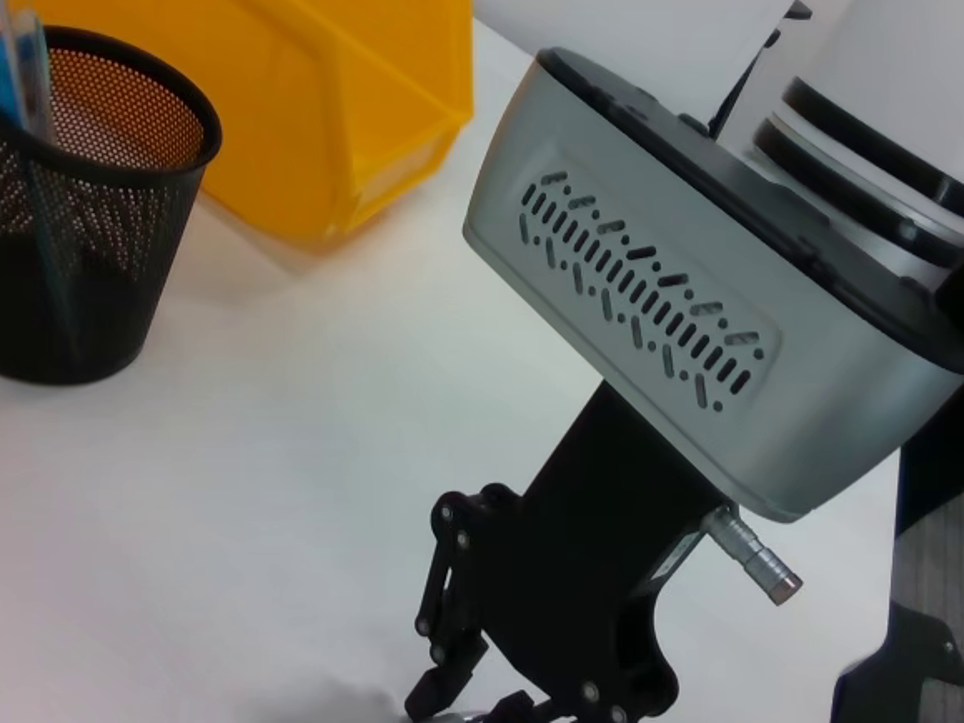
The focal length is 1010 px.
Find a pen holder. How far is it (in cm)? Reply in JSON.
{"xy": [65, 227], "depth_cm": 33.5}
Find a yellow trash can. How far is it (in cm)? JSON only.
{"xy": [332, 60], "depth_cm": 42.8}
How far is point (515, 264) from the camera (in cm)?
16.9
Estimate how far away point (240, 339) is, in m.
0.445
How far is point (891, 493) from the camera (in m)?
0.595
